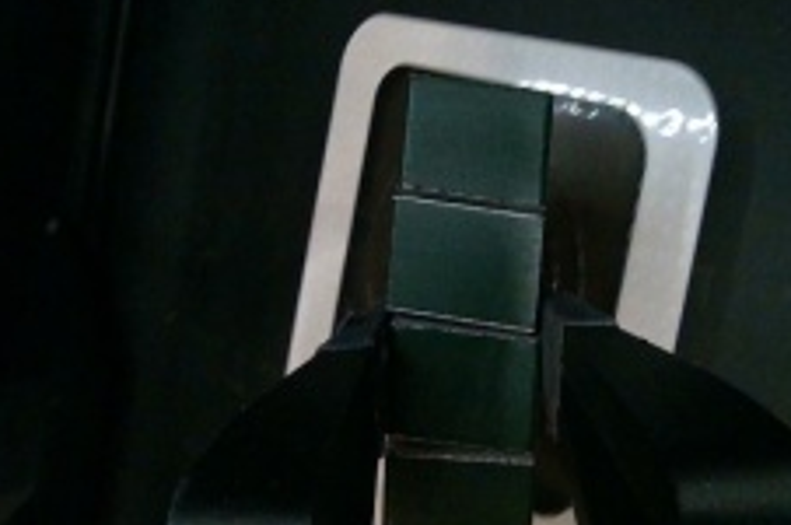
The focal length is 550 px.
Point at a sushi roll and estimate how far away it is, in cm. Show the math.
Location: (470, 299)
Opposite edges: (393, 318), (540, 323)
Apparent size = √((540 − 393)² + (323 − 318)²) = 147 px
True size ≈ 3.5 cm
Depth = focal length × true size ÷ apparent size = 550 × 3.5 ÷ 147 = 13.1 cm
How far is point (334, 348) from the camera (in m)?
0.112
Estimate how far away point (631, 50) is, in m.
0.219
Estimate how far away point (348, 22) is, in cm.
28.3
